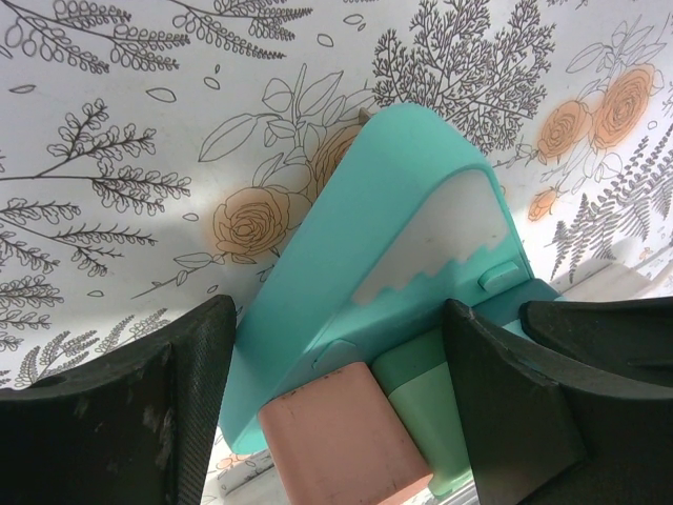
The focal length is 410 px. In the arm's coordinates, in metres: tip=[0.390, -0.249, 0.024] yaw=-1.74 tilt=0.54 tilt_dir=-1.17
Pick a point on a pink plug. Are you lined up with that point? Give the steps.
Pink plug: pixel (342, 437)
Spot straight below the gripper: (336, 305)
Gap right in the picture ≈ -0.016 m
Gap up in the picture ≈ -0.019 m
Picture right, in the arm's axes = (cos(yaw), sin(yaw)) = (cos(-1.74), sin(-1.74)) = (-0.168, -0.986)
Picture up, in the arm's axes = (-sin(yaw), cos(yaw)) = (0.986, -0.168)
Move = gap right × picture right + gap up × picture up = -0.016 × (-0.168, -0.986) + (-0.019) × (0.986, -0.168) = (-0.016, 0.019) m
Goal = tip + move = (0.390, -0.249) + (-0.016, 0.019) = (0.374, -0.230) m
Length of the move = √((-0.016)² + 0.019²) = 0.025 m
Lined up (within 0.02 m)? 0.025 ≥ 0.02, so no
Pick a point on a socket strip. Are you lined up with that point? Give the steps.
Socket strip: pixel (400, 210)
Spot straight below the gripper: (336, 305)
Gap right in the picture ≈ 0.006 m
Gap up in the picture ≈ 0.050 m
Picture right, in the arm's axes = (cos(yaw), sin(yaw)) = (cos(-1.74), sin(-1.74)) = (-0.168, -0.986)
Picture up, in the arm's axes = (-sin(yaw), cos(yaw)) = (0.986, -0.168)
Move = gap right × picture right + gap up × picture up = 0.006 × (-0.168, -0.986) + 0.050 × (0.986, -0.168) = (0.048, -0.014) m
Goal = tip + move = (0.390, -0.249) + (0.048, -0.014) = (0.438, -0.263) m
Length of the move = √(0.048² + (-0.014)²) = 0.050 m
Lined up (within 0.02 m)? 0.050 ≥ 0.02, so no
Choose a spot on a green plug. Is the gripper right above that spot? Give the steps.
Green plug: pixel (426, 400)
Spot straight below the gripper: (336, 305)
Gap right in the picture ≈ 0.014 m
Gap up in the picture ≈ -0.016 m
Picture right, in the arm's axes = (cos(yaw), sin(yaw)) = (cos(-1.74), sin(-1.74)) = (-0.168, -0.986)
Picture up, in the arm's axes = (-sin(yaw), cos(yaw)) = (0.986, -0.168)
Move = gap right × picture right + gap up × picture up = 0.014 × (-0.168, -0.986) + (-0.016) × (0.986, -0.168) = (-0.018, -0.011) m
Goal = tip + move = (0.390, -0.249) + (-0.018, -0.011) = (0.372, -0.260) m
Length of the move = √((-0.018)² + (-0.011)²) = 0.021 m
Lined up (within 0.02 m)? 0.021 ≥ 0.02, so no
